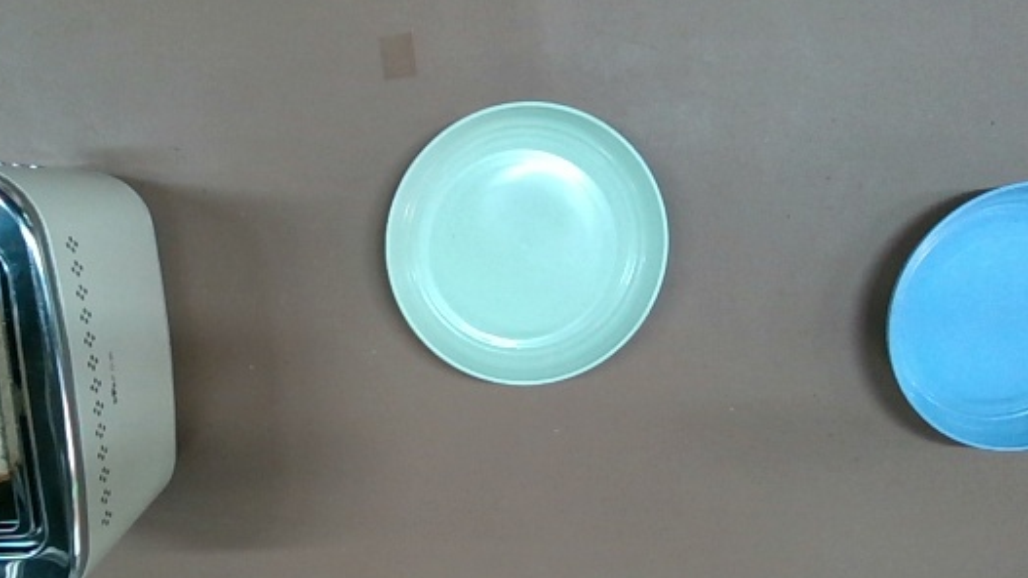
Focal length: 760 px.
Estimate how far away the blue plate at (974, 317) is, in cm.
56.4
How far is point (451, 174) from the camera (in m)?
0.536
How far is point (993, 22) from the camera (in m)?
0.529
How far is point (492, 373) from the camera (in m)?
0.555
